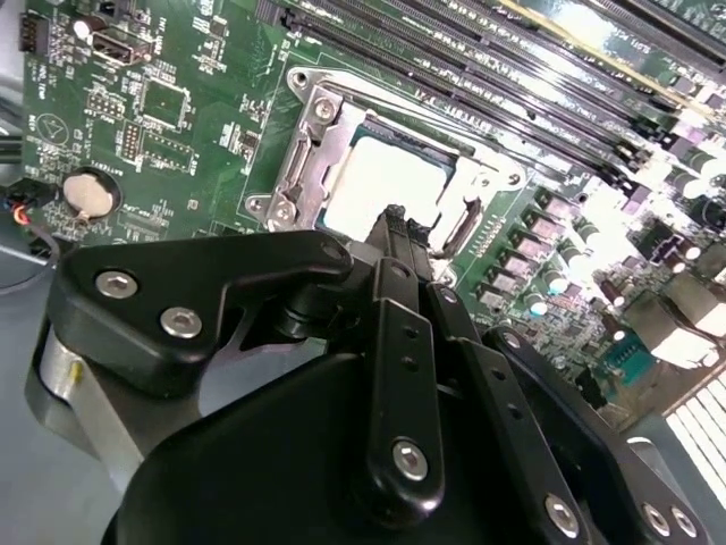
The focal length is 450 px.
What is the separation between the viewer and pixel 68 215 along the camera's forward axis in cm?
20.0

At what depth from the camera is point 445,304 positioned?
11.7 cm

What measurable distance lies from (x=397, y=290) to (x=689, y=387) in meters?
0.18

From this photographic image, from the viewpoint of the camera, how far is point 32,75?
168 millimetres

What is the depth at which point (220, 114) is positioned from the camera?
0.571 feet

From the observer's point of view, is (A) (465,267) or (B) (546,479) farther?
(A) (465,267)

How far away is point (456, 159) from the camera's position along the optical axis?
0.18 meters

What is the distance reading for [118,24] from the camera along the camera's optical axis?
15.6cm

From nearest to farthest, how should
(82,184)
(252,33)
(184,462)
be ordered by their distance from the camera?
(184,462) → (252,33) → (82,184)

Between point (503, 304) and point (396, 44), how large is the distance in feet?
0.42

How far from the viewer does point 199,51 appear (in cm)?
16.2

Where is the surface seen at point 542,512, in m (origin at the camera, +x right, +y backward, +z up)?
(0.026, -0.063, -0.034)

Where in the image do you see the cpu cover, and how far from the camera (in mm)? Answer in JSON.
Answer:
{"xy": [304, 170], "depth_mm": 179}

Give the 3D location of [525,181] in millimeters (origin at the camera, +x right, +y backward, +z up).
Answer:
(68, -186, 37)

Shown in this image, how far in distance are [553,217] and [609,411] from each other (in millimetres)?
109

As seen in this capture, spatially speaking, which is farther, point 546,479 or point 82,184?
point 82,184

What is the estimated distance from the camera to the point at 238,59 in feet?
0.54

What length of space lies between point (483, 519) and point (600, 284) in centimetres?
17.8
